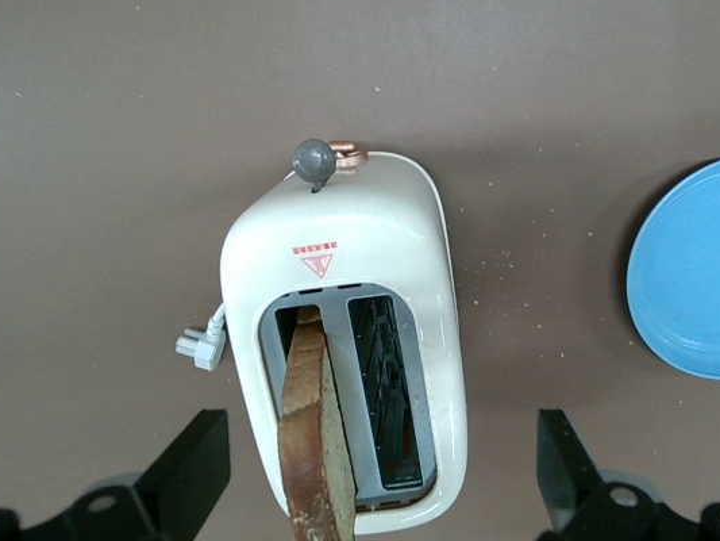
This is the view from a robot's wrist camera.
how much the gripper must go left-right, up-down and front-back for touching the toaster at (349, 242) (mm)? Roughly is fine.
left 26 mm, up 41 mm, forward 118 mm
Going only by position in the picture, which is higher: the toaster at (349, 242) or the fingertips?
the toaster at (349, 242)
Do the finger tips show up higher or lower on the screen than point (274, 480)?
higher
